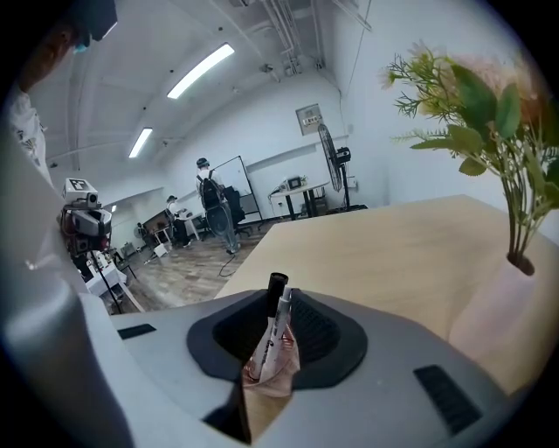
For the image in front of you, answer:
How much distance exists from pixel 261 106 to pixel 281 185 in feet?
6.301

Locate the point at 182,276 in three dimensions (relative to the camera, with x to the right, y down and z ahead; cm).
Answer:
(-175.4, 91.0, 197.4)

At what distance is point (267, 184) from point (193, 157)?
2435 mm

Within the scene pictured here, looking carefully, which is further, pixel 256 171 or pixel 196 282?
pixel 256 171

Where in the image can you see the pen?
[272, 321]

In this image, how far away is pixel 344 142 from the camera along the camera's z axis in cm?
217.0

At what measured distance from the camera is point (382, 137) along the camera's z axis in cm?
105.9

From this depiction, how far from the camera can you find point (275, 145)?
2.529 meters

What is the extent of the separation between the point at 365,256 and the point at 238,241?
266.0 centimetres

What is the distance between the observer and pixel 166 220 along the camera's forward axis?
3.591 metres

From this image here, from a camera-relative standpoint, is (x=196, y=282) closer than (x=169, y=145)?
Yes

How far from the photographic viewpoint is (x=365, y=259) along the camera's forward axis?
265 millimetres

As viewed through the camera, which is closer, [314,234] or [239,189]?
[314,234]

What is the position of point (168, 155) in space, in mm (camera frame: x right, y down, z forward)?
(-3815, -2384, 3359)

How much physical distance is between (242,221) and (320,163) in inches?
96.75

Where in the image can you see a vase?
[510, 328]

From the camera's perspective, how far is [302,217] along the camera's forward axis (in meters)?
2.699

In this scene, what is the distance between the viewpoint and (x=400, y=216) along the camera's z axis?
0.371 m

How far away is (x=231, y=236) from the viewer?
2246mm
